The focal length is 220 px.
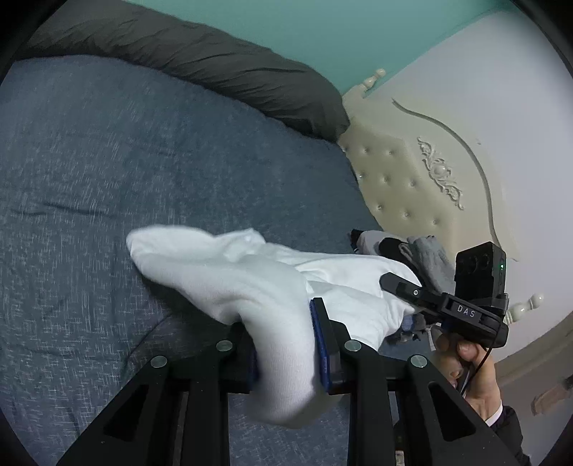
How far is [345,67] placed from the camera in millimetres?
864

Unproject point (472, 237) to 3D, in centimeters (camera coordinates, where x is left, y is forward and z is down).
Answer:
(-70.6, 62.9, -3.1)

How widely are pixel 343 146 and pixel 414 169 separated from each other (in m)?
0.41

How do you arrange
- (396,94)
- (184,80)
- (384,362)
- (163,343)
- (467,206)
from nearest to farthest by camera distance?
(384,362), (163,343), (184,80), (467,206), (396,94)

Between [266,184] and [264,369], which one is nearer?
[264,369]

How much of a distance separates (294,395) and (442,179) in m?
0.95

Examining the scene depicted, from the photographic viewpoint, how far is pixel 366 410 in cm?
4.2

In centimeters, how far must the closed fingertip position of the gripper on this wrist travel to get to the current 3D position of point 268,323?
4.9

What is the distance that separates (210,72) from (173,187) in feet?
1.66

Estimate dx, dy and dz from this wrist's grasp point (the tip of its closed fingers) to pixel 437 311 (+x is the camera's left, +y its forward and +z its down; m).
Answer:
(-0.134, 0.029, 0.024)

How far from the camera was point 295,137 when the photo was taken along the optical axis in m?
0.84

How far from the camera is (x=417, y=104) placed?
29.74 inches

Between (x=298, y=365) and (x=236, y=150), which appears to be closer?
(x=298, y=365)

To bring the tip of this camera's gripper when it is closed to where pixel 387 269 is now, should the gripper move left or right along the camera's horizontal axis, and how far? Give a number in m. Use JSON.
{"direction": "right", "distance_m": 0.086}

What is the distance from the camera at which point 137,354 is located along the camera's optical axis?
7.83 inches

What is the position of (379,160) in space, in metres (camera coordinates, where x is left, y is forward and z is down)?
(-0.423, 0.913, -0.396)

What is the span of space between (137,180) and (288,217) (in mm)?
356

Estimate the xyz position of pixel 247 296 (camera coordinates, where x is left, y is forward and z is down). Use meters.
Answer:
(0.018, 0.092, 0.022)

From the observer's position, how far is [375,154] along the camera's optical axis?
926 millimetres

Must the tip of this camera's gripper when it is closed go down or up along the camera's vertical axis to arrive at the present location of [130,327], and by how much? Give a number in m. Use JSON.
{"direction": "down", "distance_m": 0.067}

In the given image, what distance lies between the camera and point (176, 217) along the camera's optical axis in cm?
33.1

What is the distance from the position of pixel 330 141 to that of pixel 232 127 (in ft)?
1.91

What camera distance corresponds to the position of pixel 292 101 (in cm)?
74.0

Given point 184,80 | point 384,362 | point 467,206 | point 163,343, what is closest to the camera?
point 384,362

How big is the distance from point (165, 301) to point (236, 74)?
29.08 inches

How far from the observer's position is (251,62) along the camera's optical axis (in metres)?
0.59

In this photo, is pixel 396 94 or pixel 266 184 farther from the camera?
pixel 396 94
